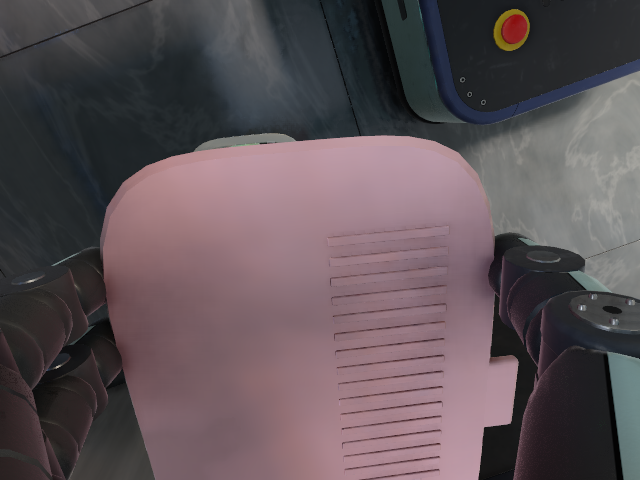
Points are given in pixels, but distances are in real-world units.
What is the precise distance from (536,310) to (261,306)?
90 mm

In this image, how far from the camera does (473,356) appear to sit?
0.16 m

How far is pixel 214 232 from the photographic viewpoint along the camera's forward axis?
0.13 meters

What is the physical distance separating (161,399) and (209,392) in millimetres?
19

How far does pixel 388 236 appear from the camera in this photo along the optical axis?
0.13 metres

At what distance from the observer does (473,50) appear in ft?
1.58

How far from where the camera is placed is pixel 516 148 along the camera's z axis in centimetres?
79.3

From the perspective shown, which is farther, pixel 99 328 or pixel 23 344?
pixel 99 328

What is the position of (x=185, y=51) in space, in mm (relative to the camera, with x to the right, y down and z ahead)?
(-246, -345, 680)

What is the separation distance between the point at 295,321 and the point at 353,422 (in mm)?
57

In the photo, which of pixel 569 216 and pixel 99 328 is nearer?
pixel 99 328

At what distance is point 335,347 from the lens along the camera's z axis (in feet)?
0.49

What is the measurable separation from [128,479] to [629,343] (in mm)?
743

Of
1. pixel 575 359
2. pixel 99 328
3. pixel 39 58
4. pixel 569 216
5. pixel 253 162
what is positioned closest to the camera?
pixel 575 359

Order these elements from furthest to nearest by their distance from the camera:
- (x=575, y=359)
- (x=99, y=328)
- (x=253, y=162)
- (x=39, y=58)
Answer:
(x=39, y=58) > (x=99, y=328) > (x=253, y=162) > (x=575, y=359)

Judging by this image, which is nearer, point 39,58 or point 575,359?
point 575,359

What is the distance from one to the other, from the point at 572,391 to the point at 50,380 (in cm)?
13.9

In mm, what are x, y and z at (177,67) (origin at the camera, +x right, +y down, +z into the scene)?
(-264, -319, 687)

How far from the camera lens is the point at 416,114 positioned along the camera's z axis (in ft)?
2.18

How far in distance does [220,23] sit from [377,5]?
281 mm

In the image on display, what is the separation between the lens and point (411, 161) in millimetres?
127

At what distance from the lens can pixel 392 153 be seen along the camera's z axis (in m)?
0.13

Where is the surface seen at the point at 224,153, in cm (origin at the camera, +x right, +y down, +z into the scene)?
(-3.2, -2.9, 12.3)
